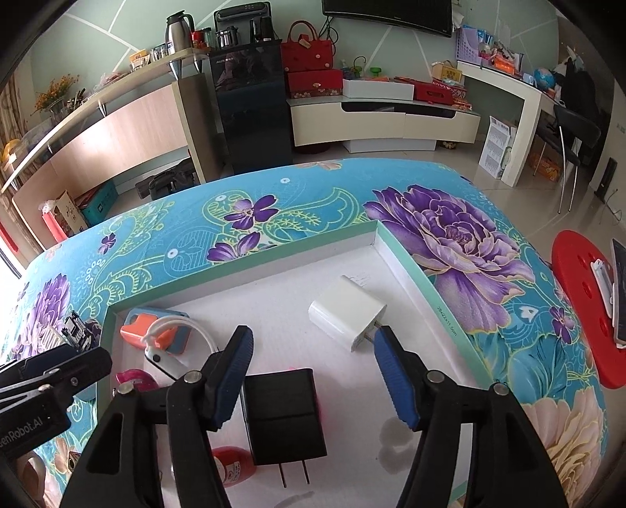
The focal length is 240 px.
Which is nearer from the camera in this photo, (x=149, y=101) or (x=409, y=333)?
(x=409, y=333)

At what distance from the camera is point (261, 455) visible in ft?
0.290

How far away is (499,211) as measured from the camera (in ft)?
0.881

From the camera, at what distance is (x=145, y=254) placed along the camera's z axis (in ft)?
0.831

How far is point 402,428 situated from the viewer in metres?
0.129

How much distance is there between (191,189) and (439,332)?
382 millimetres

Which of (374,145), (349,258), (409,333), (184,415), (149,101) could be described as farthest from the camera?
(374,145)

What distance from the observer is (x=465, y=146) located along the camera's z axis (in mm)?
1461

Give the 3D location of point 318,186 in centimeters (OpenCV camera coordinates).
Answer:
(0.9, -10.7, 30.1)

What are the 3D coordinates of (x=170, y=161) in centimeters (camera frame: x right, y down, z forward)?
(-93.3, -70.9, 127.0)

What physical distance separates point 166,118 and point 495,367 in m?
1.523

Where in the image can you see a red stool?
[583,309]

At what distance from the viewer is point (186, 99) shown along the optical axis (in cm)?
64.0

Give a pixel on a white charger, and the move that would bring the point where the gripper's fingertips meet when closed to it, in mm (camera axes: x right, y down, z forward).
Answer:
(346,319), offset (23, -2, 30)

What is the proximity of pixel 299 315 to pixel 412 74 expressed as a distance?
6.048 feet

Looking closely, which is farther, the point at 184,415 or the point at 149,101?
the point at 149,101

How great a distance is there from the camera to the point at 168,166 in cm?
129.7

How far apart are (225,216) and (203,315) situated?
13.6 cm

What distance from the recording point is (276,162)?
115.6 cm

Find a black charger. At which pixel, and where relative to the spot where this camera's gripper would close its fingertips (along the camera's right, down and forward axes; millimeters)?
(284, 418), offset (-15, 39, -26)
